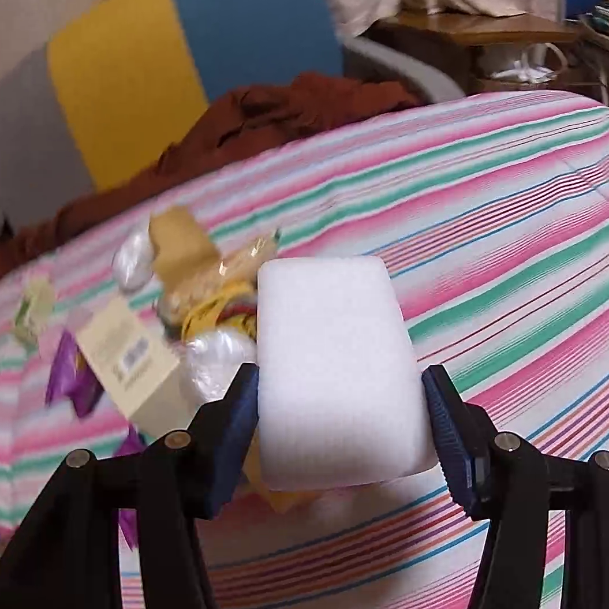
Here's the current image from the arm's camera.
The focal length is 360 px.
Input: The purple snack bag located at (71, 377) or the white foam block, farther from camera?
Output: purple snack bag
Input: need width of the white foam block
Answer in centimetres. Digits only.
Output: 5.4
